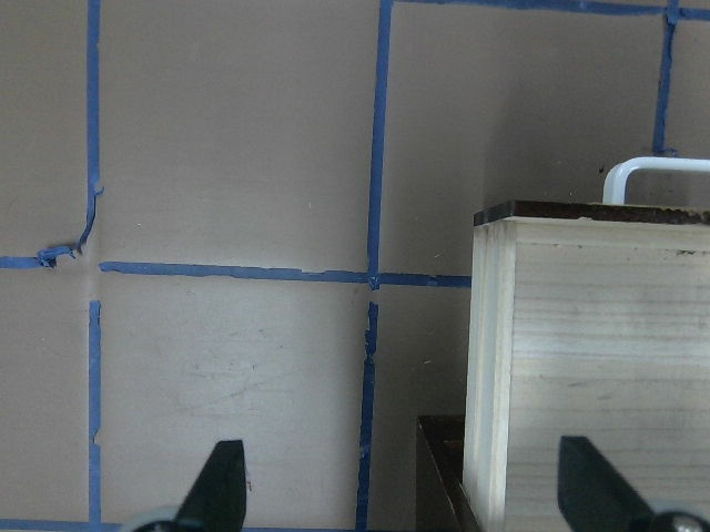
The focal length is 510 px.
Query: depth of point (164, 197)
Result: 444mm
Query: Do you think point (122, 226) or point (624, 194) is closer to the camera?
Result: Point (624, 194)
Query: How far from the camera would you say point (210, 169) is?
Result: 443mm
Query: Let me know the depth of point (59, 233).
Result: 444mm
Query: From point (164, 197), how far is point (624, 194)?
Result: 354mm
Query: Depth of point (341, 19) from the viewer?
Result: 435mm
